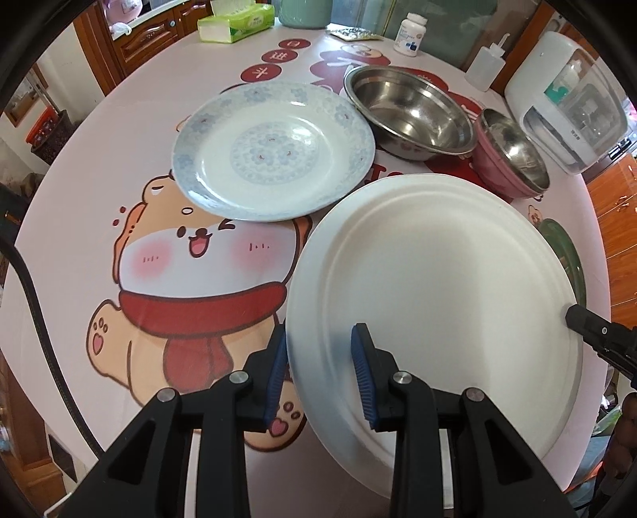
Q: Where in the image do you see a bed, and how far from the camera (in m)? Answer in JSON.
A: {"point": null, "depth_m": null}
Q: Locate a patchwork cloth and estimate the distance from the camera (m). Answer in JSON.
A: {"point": null, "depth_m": null}
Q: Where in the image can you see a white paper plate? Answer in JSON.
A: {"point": [433, 279]}
